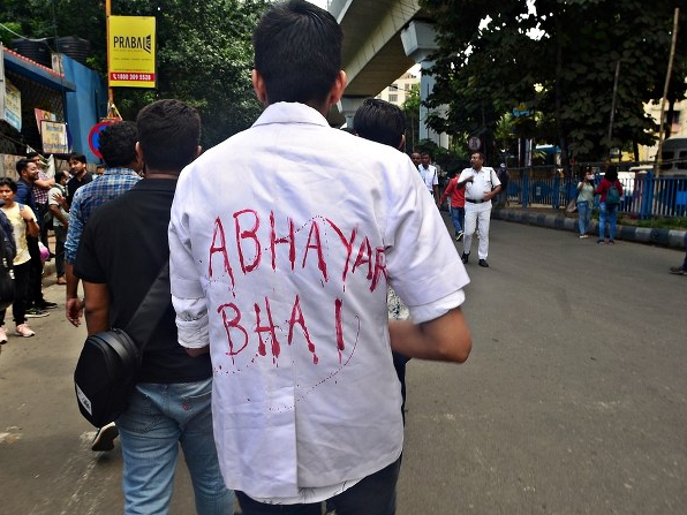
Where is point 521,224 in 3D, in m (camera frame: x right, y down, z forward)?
(4.99, -0.94, 17.15)

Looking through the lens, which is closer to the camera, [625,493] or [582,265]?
[625,493]

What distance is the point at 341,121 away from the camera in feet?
181

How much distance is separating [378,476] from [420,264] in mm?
477

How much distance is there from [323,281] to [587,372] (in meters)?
3.65

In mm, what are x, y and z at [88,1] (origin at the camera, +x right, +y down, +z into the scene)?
(-7661, -7677, 17747)

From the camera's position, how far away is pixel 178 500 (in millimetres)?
2672

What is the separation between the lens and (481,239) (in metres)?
8.48

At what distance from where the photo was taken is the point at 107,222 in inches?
71.5

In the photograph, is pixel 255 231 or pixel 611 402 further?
pixel 611 402

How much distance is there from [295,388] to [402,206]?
409 mm

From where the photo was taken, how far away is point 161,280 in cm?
171

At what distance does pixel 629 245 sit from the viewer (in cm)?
1140

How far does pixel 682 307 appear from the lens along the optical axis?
246 inches

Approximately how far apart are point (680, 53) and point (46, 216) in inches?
652

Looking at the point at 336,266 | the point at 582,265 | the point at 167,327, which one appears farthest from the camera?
the point at 582,265

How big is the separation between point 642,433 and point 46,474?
311 cm

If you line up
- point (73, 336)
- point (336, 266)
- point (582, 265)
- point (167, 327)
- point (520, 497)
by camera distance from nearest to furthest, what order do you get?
point (336, 266) < point (167, 327) < point (520, 497) < point (73, 336) < point (582, 265)

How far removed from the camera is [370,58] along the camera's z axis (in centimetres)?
2958

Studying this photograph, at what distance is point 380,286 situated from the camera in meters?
1.21

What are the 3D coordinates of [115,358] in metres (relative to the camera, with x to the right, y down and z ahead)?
(-0.64, 0.28, 1.65)

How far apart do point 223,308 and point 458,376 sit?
3.29 metres

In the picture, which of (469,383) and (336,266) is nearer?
(336,266)
